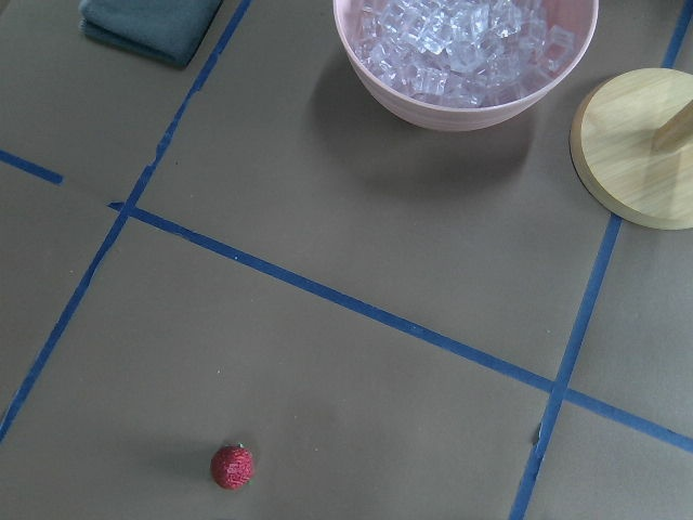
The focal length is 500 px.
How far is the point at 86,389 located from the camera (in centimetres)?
41.1

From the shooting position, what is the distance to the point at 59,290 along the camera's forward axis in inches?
17.08

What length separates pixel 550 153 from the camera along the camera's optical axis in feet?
1.455

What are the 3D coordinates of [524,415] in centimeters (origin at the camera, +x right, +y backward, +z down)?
(13.8, -39.0, 12.2)

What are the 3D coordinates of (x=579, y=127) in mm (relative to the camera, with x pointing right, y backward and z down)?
(202, -437, -114)

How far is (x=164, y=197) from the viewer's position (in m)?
0.451

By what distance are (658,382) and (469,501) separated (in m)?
0.175

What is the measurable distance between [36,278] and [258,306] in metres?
0.199

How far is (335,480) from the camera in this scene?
385mm

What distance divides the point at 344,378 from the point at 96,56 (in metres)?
0.394

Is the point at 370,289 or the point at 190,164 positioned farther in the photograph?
the point at 190,164

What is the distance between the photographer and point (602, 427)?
0.385 m

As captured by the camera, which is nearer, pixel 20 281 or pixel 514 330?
pixel 514 330

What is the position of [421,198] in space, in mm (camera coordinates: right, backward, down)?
(65, -439, -52)

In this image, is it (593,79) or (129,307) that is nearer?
(129,307)

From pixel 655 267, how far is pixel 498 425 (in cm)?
18.6

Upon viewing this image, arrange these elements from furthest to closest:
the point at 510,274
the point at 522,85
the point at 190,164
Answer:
the point at 190,164 → the point at 510,274 → the point at 522,85

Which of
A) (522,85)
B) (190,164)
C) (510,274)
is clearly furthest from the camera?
(190,164)

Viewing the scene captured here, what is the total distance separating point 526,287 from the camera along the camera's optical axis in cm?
41.5

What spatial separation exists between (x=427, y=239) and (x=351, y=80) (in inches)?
6.70

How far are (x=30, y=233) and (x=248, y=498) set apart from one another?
0.301 meters

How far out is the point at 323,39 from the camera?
48.5cm

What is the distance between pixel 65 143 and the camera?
0.470m
